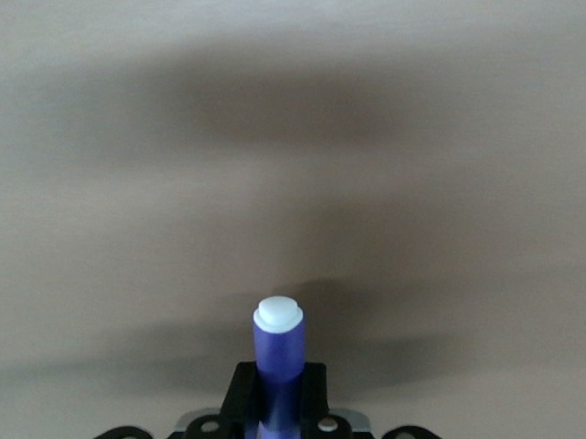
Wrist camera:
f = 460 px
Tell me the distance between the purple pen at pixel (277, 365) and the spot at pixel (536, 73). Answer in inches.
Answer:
Approx. 4.4 inches.
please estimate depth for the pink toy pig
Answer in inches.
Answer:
No pink toy pig in view.
